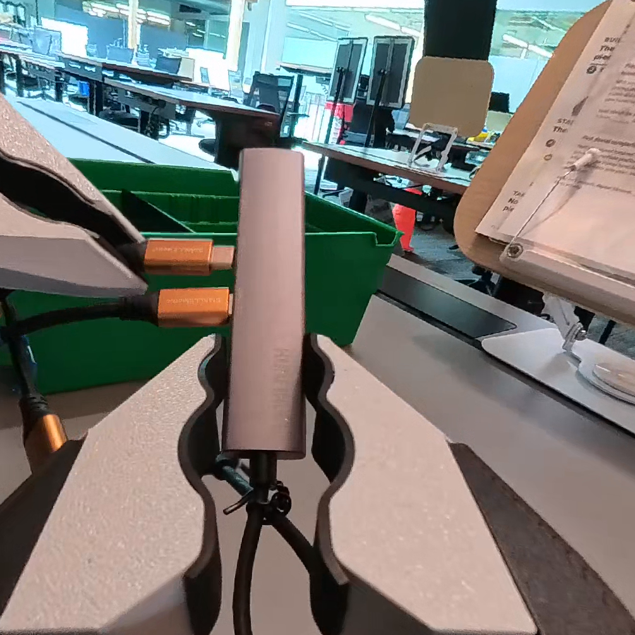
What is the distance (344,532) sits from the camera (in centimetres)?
7.3

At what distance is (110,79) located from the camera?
3.776 meters

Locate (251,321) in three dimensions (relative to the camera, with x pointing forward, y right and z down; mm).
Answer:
(142, -19, 2)

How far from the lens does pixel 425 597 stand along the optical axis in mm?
64

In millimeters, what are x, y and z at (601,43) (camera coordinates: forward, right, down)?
(459, 218, -207)

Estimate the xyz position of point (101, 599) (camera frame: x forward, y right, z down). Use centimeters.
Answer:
(5.9, -2.8, 3.7)

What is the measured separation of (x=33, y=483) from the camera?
3.01 inches

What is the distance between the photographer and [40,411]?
13.1 cm

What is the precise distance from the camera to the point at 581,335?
1.752 feet

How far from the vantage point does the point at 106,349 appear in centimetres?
29.7

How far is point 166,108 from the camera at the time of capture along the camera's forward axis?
350.6 cm

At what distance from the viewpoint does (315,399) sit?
12.7cm
